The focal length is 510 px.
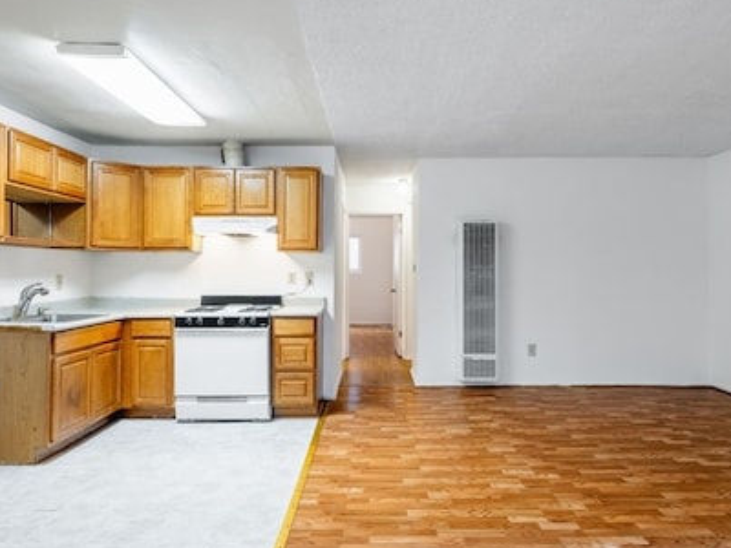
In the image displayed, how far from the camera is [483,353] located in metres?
5.11

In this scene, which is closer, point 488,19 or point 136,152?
point 488,19

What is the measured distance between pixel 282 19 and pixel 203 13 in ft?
1.14

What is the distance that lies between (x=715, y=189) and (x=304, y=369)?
4.39 m

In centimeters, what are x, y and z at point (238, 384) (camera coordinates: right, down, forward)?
(-101, 88, 406)

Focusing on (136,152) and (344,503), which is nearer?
(344,503)

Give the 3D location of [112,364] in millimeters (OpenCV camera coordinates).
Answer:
(-1971, 705, 3982)

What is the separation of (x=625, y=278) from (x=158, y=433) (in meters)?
4.55

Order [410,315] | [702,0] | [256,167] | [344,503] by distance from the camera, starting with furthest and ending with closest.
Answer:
[410,315]
[256,167]
[344,503]
[702,0]

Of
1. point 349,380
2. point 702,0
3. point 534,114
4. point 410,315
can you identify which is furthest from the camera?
point 410,315

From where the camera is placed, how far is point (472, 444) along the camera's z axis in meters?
3.51

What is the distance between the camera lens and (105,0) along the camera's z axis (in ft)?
7.16

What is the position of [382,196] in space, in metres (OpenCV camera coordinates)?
(0.24, -1.05, 6.92)

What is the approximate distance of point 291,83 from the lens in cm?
314

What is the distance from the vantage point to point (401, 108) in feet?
11.7

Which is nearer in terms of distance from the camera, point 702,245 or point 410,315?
point 702,245

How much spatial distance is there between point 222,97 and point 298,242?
143 centimetres

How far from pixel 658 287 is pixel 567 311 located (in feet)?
3.10

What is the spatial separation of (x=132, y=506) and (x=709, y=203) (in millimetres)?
5647

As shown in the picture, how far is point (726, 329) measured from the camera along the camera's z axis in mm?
4993

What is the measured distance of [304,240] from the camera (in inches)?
175

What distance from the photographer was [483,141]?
457cm

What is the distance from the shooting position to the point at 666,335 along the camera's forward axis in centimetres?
520
